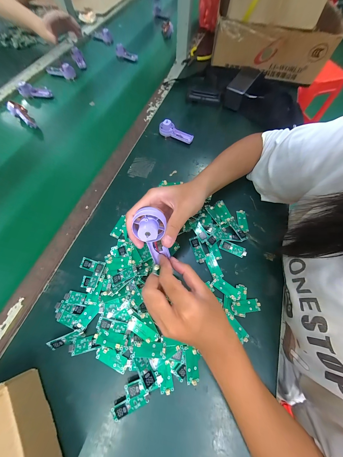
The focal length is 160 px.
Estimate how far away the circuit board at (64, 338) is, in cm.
24.1
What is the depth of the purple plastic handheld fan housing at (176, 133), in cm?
42.1
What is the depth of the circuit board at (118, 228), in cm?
32.2
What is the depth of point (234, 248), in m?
0.309
